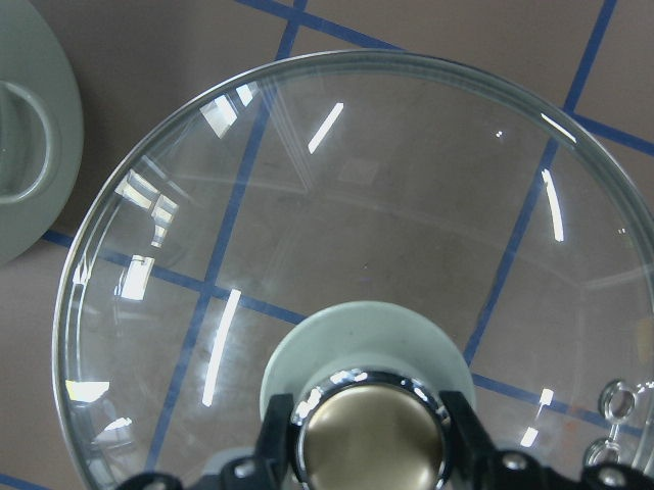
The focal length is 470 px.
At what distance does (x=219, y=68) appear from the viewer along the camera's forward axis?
15.03 inches

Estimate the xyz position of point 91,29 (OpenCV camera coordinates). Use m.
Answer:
(-0.194, -0.171, 0.377)

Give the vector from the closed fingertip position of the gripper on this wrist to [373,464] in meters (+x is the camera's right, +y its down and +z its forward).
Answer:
(0.000, 0.000, -0.034)

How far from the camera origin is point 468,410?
140mm

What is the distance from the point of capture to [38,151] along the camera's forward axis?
0.286 metres

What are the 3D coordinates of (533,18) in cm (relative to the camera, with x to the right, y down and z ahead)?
(16.2, -18.1, 38.1)

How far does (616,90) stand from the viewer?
1.279 ft

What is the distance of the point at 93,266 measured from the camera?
0.194 metres

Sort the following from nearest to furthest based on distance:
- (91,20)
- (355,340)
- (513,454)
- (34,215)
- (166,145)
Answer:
1. (513,454)
2. (355,340)
3. (166,145)
4. (34,215)
5. (91,20)

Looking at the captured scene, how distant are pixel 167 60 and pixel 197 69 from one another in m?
0.025

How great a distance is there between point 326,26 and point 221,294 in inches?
8.96

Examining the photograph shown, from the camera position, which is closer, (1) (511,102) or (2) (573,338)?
(1) (511,102)

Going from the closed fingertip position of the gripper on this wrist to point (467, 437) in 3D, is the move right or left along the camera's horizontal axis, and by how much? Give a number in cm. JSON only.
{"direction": "right", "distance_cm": 2.5}

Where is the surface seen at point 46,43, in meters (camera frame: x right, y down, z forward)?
(-0.194, -0.135, 0.318)

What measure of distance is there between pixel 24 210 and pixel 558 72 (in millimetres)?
411

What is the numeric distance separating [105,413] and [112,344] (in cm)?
2.9

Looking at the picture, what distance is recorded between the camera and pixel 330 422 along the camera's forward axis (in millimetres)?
127

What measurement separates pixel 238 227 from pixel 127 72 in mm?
174

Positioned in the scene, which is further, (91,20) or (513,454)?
(91,20)

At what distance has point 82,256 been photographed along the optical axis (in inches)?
7.36

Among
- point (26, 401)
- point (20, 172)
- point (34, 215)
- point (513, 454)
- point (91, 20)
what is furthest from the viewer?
point (26, 401)

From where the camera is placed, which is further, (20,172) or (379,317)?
(20,172)

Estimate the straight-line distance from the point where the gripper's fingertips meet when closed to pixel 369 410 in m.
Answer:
0.036

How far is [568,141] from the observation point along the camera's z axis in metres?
0.198

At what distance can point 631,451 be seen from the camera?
8.86 inches

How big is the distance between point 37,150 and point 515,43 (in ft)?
1.176

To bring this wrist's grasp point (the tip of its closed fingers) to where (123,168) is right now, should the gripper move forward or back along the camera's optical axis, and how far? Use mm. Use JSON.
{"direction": "forward", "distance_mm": 27}
